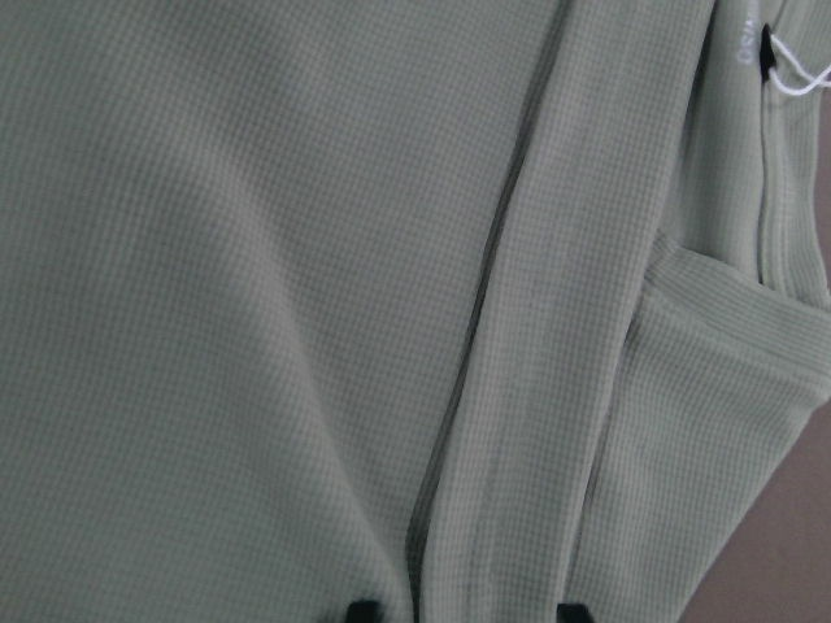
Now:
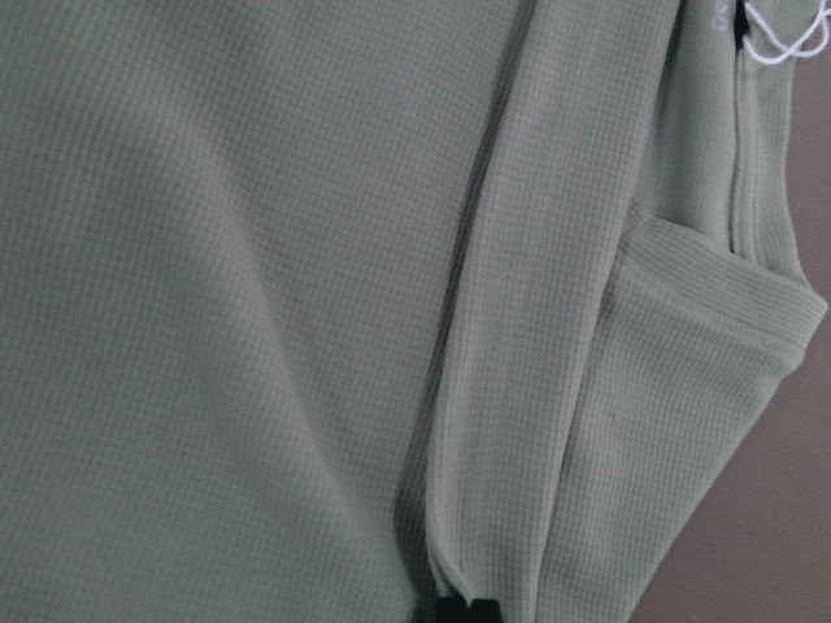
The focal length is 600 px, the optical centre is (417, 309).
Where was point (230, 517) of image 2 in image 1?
[262, 548]
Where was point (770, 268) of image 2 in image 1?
[800, 298]
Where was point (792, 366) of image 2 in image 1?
[824, 398]
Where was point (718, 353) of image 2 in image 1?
[748, 385]
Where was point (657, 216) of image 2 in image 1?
[685, 247]
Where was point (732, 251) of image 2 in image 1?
[761, 282]
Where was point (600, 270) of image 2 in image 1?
[628, 302]
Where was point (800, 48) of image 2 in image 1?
[826, 78]
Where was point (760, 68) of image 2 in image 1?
[786, 99]
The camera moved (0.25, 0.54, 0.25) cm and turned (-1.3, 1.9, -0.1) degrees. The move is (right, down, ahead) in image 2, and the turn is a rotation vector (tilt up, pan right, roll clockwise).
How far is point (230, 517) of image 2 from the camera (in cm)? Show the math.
Same point in image 1: (262, 548)
Lens distortion: small
With the camera's turn undone = (262, 548) rotated by (1.3, -1.9, 0.1) degrees = (242, 534)
Parallax in y = 534 - 517 = 17 px
Pixels from centre = 534 - 309 = 225 px
Depth = (focal length * move down - pixels from centre * move ahead) / parallax = (600 * 0.54 - 225 * 0.25) / 17 = (324 - 56.25) / 17 = 267.75 / 17 = 15.8 cm
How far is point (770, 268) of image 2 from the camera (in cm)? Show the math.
Same point in image 1: (800, 298)
Lens distortion: small
With the camera's turn undone = (800, 298) rotated by (1.3, -1.9, 0.1) degrees = (773, 285)
Parallax in y = 285 - 268 = 17 px
Pixels from centre = 285 - 309 = -24 px
Depth = (focal length * move down - pixels from centre * move ahead) / parallax = (600 * 0.54 - (-24) * 0.25) / 17 = (324 - (-6)) / 17 = 330 / 17 = 19.4 cm
